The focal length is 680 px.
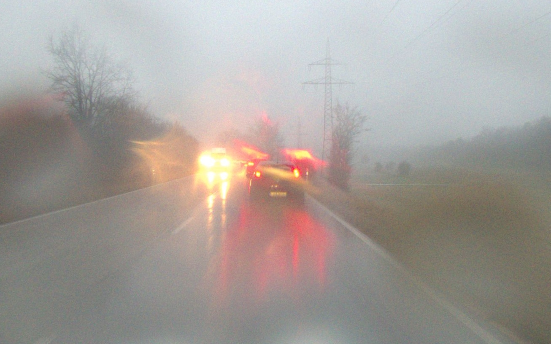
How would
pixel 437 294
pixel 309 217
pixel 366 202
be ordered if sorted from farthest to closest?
pixel 366 202
pixel 309 217
pixel 437 294

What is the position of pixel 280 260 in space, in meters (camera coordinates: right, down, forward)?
(0.14, 2.40, 19.44)

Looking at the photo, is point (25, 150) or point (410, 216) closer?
point (410, 216)

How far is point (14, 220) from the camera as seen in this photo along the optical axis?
16.6 meters

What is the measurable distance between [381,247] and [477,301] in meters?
4.44

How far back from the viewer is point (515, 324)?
6576 millimetres

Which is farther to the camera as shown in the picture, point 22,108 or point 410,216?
point 22,108

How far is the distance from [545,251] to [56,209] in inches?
1004

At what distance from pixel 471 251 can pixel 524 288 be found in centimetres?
280

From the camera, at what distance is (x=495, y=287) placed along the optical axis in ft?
27.3

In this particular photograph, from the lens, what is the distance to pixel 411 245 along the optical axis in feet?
39.4

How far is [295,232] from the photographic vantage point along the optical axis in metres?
19.6

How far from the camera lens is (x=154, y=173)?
4181cm

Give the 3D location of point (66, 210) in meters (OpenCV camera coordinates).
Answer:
(-6.07, 1.08, 19.90)

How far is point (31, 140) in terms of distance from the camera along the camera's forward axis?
78.2 m

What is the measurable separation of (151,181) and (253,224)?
23124 millimetres

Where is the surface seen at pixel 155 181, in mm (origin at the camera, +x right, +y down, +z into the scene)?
(-7311, 525, 41670)

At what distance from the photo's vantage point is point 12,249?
1128cm

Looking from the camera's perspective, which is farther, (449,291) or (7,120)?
(7,120)

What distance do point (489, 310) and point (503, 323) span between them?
0.59 meters

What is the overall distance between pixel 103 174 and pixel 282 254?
38496mm

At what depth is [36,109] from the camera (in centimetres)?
7837

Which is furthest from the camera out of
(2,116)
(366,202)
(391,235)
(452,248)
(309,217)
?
(2,116)
